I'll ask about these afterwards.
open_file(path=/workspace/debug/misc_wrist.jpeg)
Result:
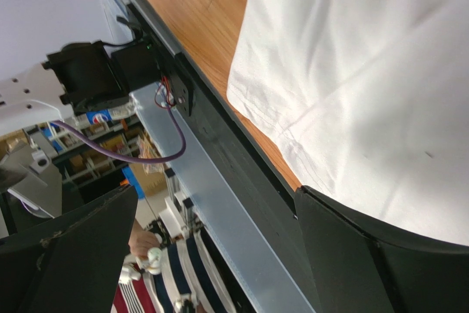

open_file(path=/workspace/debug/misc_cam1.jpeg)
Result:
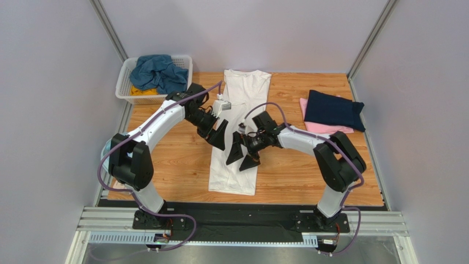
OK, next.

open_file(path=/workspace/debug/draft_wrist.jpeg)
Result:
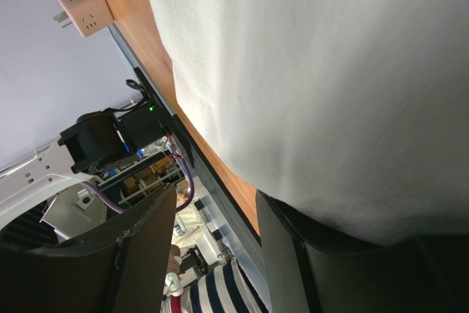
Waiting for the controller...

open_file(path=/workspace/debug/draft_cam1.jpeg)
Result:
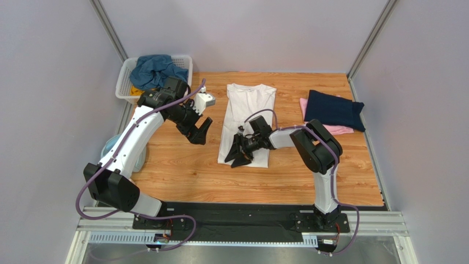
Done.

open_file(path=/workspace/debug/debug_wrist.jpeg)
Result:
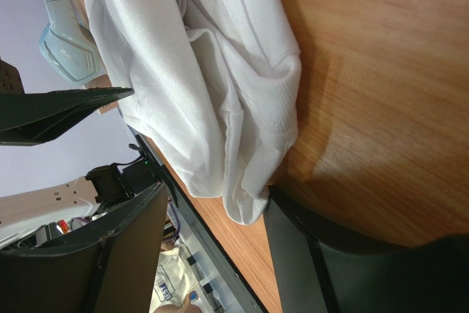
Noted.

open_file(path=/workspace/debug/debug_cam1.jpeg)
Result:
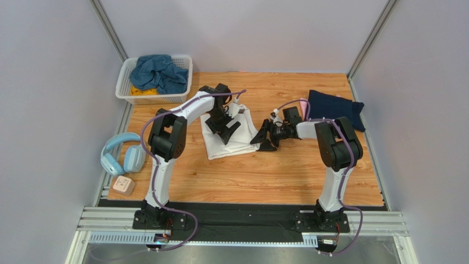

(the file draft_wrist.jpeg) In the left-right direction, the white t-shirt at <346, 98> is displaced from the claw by 3.0 cm right.
